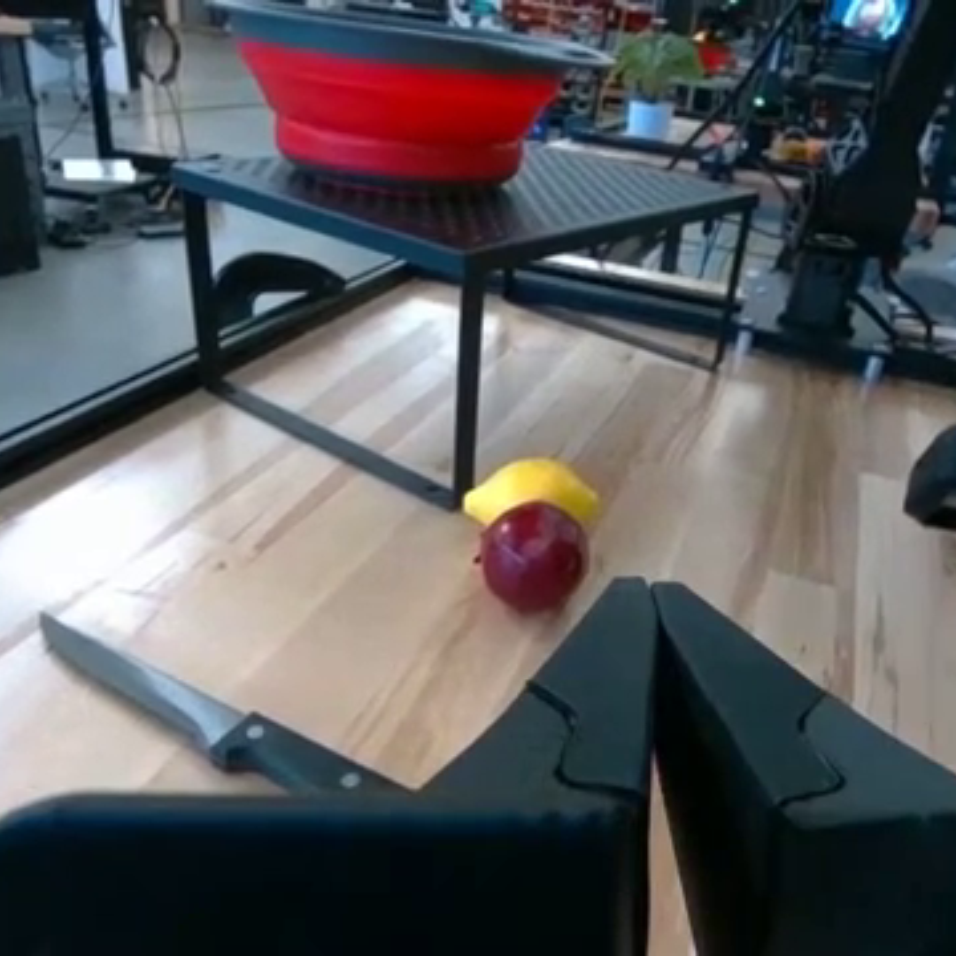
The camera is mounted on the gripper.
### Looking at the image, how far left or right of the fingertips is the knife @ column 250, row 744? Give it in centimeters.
Left: 11.6 cm

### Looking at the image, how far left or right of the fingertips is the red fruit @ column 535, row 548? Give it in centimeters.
Left: 2.4 cm

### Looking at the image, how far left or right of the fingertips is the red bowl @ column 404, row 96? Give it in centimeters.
Left: 9.0 cm

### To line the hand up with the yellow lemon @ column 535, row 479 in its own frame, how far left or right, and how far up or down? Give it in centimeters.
Left: 2.6 cm / down: 8.5 cm

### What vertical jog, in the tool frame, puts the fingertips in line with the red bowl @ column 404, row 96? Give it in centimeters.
Up: 9.1 cm

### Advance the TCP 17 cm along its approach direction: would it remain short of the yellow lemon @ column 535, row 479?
Yes

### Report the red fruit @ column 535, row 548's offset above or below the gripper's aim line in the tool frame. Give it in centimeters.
Down: 9.5 cm

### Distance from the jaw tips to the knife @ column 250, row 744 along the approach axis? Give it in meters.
0.142 m

